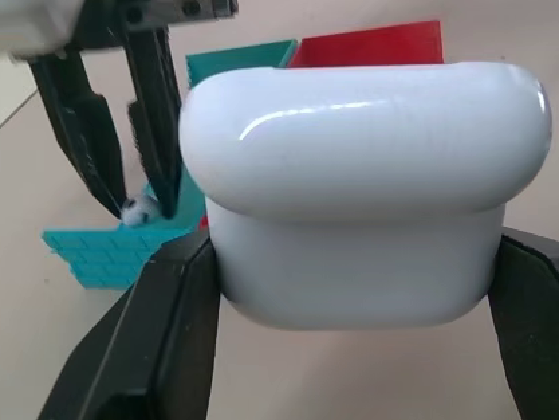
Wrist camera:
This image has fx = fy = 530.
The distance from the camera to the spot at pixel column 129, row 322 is seven centimetres.
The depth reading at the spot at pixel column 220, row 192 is seven centimetres.
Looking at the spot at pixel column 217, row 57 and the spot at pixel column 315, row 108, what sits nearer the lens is the spot at pixel column 315, row 108.
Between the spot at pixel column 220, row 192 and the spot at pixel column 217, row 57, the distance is twenty-three centimetres.
